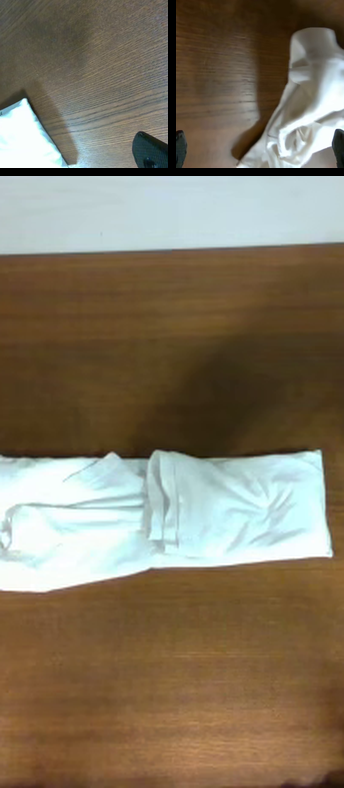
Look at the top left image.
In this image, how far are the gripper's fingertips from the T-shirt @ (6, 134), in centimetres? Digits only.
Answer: 22.3
